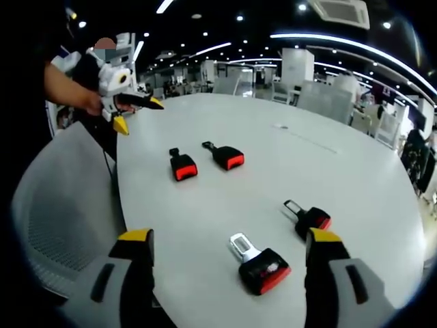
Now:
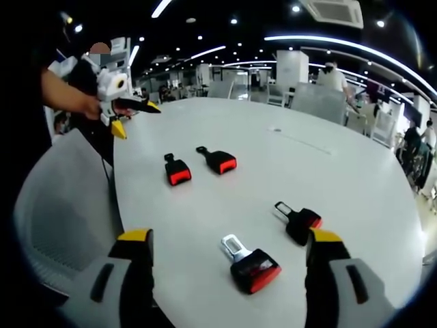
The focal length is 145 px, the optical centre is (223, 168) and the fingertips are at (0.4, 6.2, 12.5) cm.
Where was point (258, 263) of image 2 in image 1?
[268, 263]
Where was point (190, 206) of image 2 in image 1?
[196, 203]
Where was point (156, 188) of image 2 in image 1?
[160, 184]
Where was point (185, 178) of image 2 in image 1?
[191, 174]
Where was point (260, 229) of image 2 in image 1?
[269, 228]
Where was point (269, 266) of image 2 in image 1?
[279, 267]
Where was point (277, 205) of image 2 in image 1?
[286, 203]
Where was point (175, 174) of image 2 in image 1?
[181, 169]
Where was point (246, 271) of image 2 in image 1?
[255, 272]
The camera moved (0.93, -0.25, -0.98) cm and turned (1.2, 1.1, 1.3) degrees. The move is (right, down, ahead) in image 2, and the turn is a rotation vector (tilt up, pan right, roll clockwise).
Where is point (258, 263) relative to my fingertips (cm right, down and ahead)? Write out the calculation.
In image 1: (268, 263)
Lens distortion: too large to triangulate
Depth by eye: about 13.7 cm
Right of the camera: about 4.1 cm
Down from the camera: about 11.0 cm
Offset = (right, down, depth) - fingertips = (4.1, 11.0, 13.7) - (0.4, 6.2, 12.5) = (3.7, 4.8, 1.2) cm
If I closed now, would that point be between the fingertips? no
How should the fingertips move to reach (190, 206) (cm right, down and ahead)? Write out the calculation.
In image 1: (196, 203)
Lens distortion: small
Corrected for the turn = (196, 203) rotated by (-1.2, -1.1, -1.3) degrees = (194, 207)
Disparity in x = 194 - 190 = 4 px, too small to triangulate
Depth by eye: about 25.0 cm
Right of the camera: about -5.8 cm
Down from the camera: about 6.9 cm
Offset = (right, down, depth) - fingertips = (-5.8, 6.9, 25.0) - (0.4, 6.2, 12.5) = (-6.2, 0.7, 12.5) cm
If I closed now, would that point be between the fingertips? no
